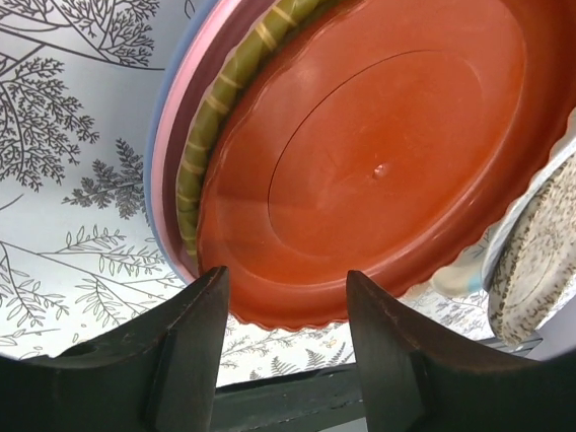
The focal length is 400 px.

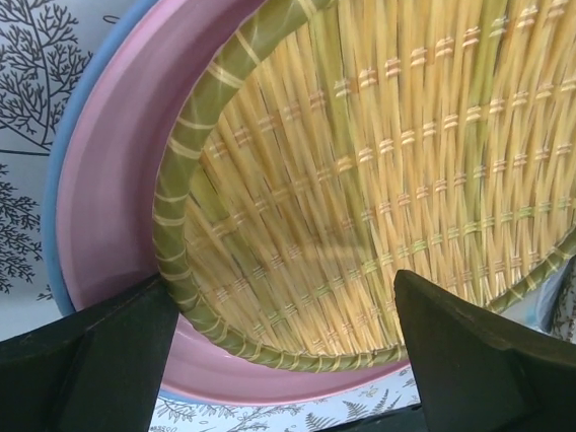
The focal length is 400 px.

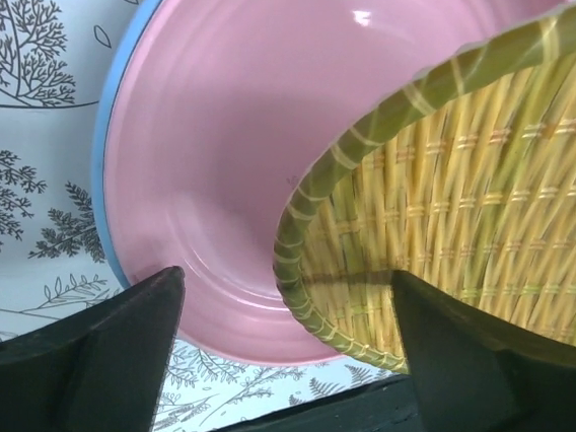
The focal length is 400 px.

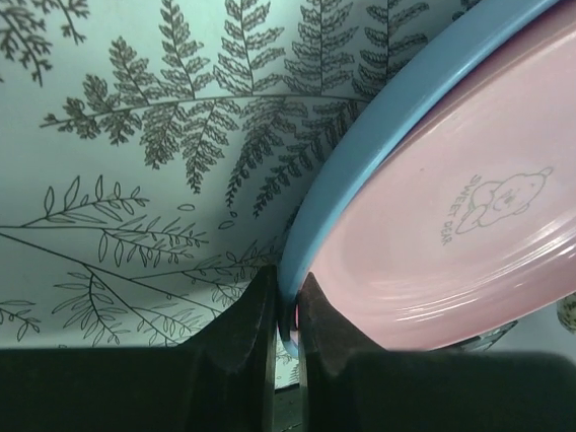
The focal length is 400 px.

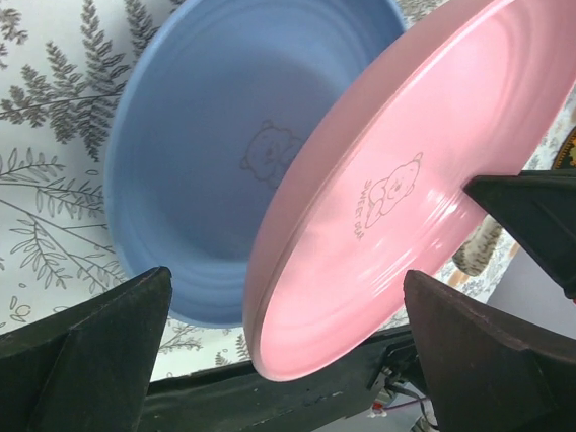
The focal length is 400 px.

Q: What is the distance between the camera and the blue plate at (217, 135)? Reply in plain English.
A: It's 20.5 cm away.
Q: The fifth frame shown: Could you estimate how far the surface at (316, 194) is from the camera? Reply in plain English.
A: Around 9.9 cm.
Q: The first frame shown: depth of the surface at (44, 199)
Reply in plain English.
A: Close to 14.8 cm.
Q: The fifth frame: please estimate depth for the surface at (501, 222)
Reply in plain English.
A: 23.8 cm.
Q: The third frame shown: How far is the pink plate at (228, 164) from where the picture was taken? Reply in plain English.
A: It's about 15.4 cm away.
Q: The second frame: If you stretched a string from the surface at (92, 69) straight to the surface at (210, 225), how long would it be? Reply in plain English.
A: 5.3 cm or so.
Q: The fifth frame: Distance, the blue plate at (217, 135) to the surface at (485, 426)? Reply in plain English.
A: I get 16.8 cm.
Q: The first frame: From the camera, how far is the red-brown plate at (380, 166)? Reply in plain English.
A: Around 17.1 cm.
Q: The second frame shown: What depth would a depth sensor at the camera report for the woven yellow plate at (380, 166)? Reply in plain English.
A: 13.6 cm.
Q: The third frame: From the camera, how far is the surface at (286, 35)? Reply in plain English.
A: 13.9 cm.
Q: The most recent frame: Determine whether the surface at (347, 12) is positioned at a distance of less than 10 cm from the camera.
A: no
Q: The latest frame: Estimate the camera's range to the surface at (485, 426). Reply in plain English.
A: The camera is 8.5 cm from the surface at (485, 426).
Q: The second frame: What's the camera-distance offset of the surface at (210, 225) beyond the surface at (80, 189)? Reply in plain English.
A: 2.0 cm, approximately.
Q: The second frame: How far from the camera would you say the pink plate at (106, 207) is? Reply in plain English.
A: Estimated at 11.0 cm.
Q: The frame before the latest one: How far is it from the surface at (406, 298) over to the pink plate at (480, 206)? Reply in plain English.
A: Close to 5.9 cm.
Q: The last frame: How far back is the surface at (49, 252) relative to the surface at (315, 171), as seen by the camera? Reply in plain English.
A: Around 7.2 cm, I think.
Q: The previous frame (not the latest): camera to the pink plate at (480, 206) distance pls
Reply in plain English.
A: Estimated at 16.9 cm.
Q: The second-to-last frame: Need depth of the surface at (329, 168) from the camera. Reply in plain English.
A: Depth: 10.0 cm.
